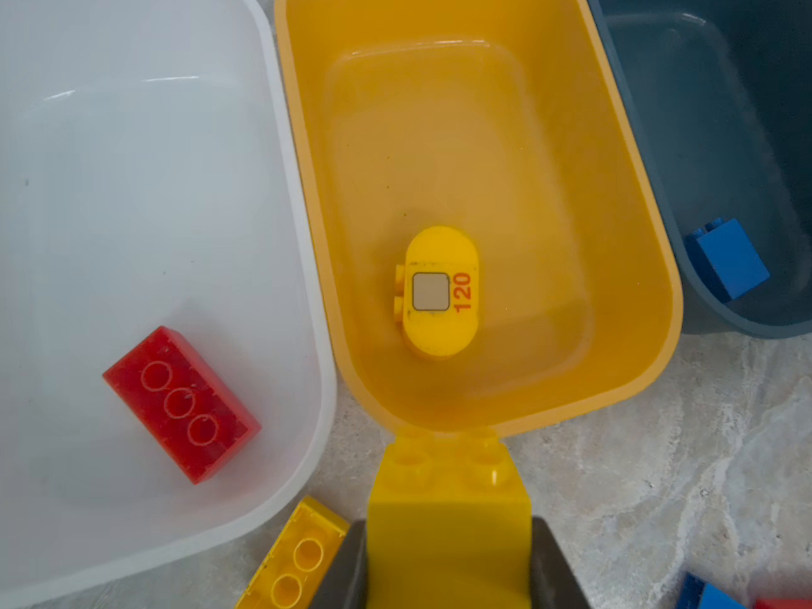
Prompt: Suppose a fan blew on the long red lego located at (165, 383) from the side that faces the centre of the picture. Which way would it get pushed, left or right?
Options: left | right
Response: left

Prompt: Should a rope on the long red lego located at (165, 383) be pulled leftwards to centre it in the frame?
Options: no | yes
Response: no

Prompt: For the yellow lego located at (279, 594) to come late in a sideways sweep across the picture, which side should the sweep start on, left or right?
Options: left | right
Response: right

